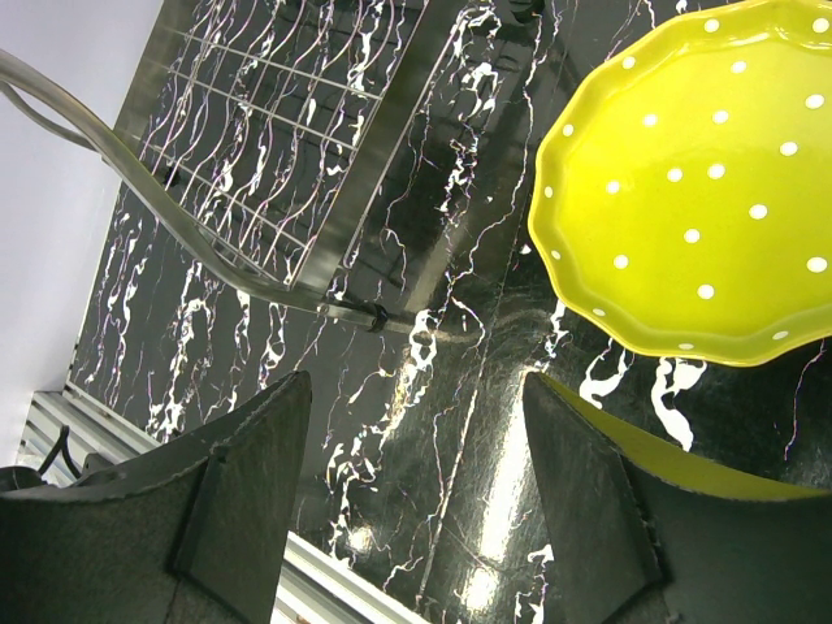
For the fingers to line up with the lime dotted plate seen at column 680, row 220, the hand should shift 0.146 metres right.
The approach depth from the fingertips to the lime dotted plate is about 0.140 metres.
